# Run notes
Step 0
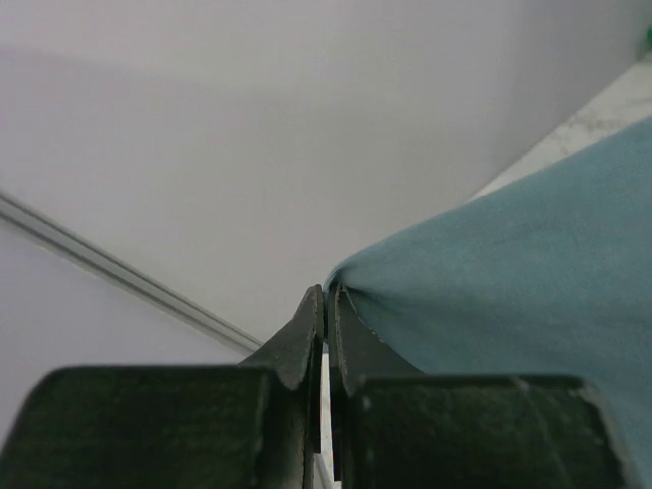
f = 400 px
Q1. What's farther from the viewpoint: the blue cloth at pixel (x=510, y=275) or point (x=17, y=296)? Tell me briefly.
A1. Looks like point (x=17, y=296).

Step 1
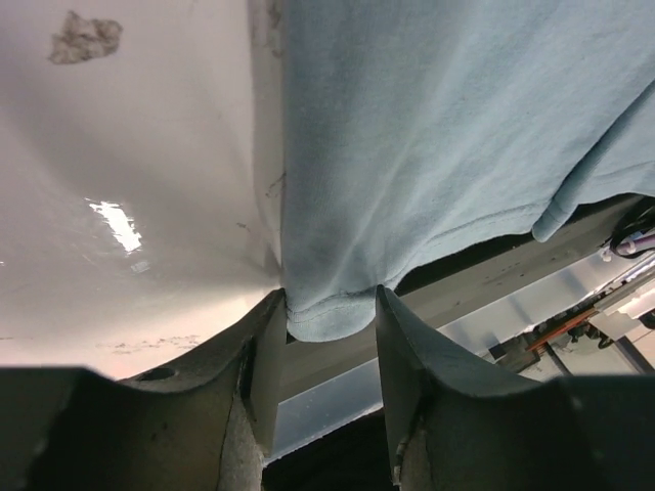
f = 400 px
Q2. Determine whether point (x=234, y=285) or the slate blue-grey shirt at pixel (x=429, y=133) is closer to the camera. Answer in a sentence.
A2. The slate blue-grey shirt at pixel (x=429, y=133) is in front.

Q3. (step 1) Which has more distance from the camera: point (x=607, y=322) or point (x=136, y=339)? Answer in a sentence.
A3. The more distant is point (x=607, y=322).

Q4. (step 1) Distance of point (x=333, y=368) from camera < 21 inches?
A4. yep

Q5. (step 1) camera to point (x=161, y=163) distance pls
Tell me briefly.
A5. About 3.3 inches.

